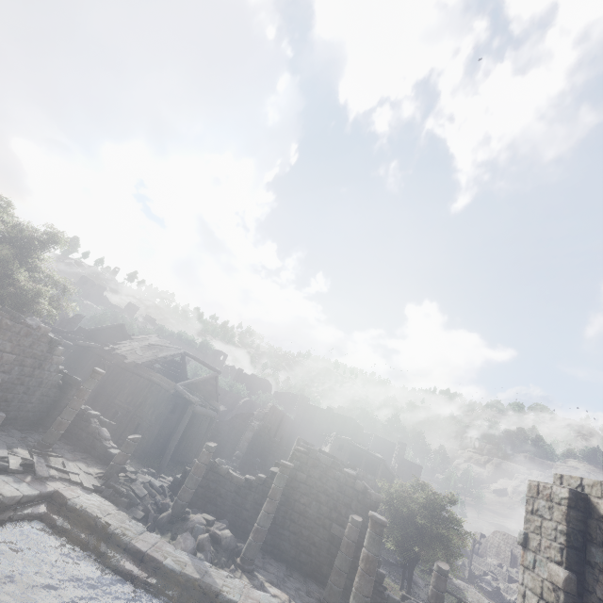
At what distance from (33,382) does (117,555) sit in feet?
32.2

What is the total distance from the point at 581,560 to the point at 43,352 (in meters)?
20.1

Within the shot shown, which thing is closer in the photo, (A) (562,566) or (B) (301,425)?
(A) (562,566)

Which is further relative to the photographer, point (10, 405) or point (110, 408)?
point (110, 408)

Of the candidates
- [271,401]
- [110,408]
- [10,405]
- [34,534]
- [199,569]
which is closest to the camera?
[34,534]

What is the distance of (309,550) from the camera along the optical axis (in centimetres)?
1405

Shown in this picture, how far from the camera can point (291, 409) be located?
254 ft

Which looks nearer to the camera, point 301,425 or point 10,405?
point 10,405

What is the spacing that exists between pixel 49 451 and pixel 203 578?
9.62 m

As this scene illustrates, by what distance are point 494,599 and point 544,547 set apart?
46403 mm

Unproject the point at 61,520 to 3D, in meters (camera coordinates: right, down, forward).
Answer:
(-7.79, 7.12, 9.80)

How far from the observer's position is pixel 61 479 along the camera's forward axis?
11094mm

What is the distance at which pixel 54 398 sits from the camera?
640 inches

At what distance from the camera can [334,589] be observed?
1138 centimetres

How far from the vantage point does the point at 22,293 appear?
62.4 ft

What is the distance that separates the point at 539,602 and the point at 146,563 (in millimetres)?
10294

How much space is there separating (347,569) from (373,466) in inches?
1284

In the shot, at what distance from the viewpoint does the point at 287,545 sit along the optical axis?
556 inches

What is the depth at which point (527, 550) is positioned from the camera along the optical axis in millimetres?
6824

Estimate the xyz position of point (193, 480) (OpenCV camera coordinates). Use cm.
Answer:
(-459, 759, 1282)

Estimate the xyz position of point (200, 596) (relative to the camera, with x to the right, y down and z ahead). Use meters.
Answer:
(-3.02, 8.79, 8.98)

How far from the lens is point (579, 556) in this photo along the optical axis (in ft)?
19.5

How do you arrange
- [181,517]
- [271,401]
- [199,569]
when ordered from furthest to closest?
[271,401] > [181,517] > [199,569]
